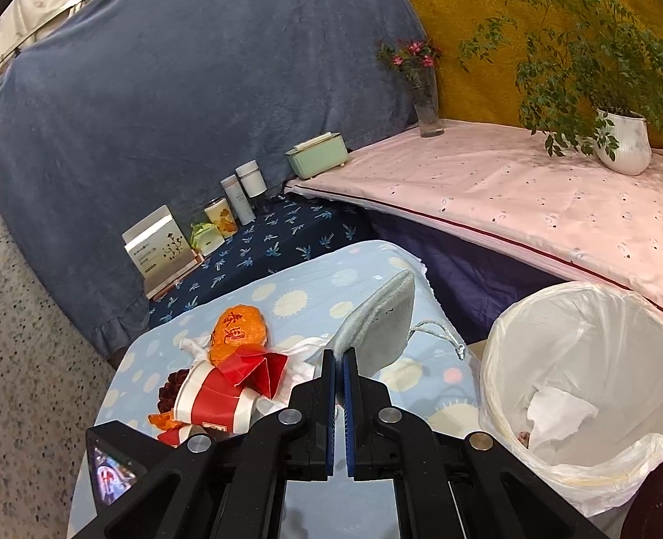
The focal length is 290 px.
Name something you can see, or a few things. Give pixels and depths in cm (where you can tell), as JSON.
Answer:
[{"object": "potted plant", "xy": [620, 136]}, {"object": "white-lined bin", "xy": [582, 385]}, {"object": "pink-covered ledge", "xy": [526, 197], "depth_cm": 42.5}, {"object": "dark blue shelf", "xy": [281, 239], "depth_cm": 80.4}, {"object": "grey drawstring pouch", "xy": [378, 328], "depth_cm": 14.0}]

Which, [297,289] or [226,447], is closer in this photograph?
[226,447]

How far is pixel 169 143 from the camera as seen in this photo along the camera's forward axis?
829 millimetres

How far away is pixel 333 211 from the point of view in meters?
0.847

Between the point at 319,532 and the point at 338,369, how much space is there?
0.195m

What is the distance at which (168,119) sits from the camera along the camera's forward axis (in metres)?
0.789

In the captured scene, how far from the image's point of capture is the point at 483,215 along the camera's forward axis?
1.335 feet

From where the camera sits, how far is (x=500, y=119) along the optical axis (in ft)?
2.863

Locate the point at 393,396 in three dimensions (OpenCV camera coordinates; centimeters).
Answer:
(6.3, 12.8, 27.2)

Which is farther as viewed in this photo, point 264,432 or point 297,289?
point 297,289

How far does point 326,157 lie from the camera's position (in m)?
0.944

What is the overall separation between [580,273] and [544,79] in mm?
430

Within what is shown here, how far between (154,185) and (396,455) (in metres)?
1.081

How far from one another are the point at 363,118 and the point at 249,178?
52.8 cm

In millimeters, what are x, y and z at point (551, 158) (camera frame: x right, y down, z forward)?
(529, -281, 521)

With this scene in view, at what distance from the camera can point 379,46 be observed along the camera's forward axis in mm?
927

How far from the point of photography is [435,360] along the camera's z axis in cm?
28.6

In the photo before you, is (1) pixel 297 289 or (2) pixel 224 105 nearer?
(1) pixel 297 289
